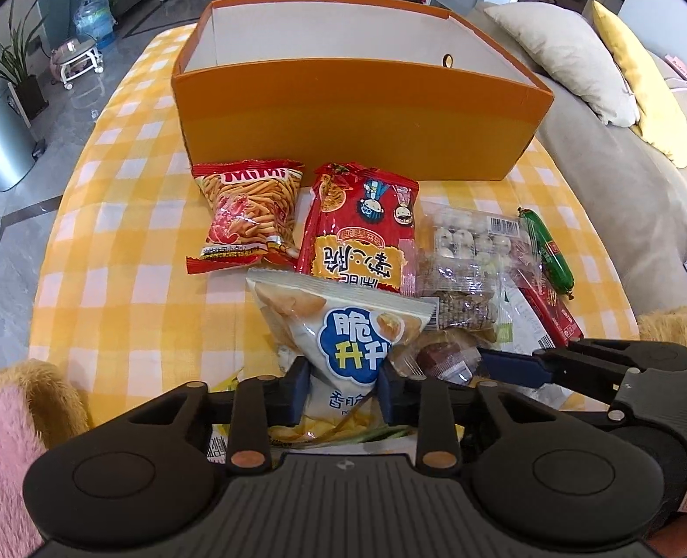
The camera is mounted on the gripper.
Please tell me the depth of pixel x=151, y=391 as seen from the camera. Tell me briefly.
The camera's distance to pixel x=151, y=391 comes out to 0.172 meters.

Please tell me the depth of pixel x=376, y=545 as seen from the camera. Tell me briefly.
The camera's distance to pixel x=376, y=545 comes out to 0.038 meters.

Please tell me the depth of pixel x=281, y=333 as seen from the camera. Tell me briefly.
The camera's distance to pixel x=281, y=333 comes out to 0.147 meters.

Please tell me the depth of pixel x=238, y=435 as seen from the camera. Tell me briefly.
The camera's distance to pixel x=238, y=435 comes out to 0.068 meters.

